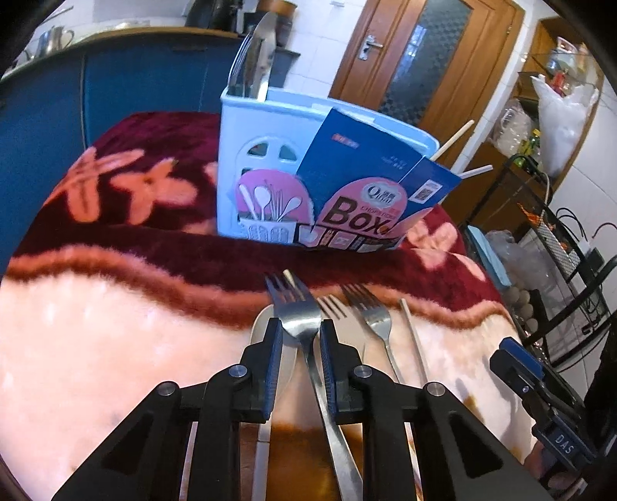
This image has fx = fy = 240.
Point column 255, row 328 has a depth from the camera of 13.2cm.
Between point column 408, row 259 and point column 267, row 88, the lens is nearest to point column 267, row 88.
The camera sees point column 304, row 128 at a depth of 12.0cm.
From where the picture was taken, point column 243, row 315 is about 13.8cm away.
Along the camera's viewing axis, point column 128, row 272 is 12.9cm out.
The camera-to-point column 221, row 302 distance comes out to 13.9cm.
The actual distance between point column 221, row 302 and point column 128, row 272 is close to 7.1cm.
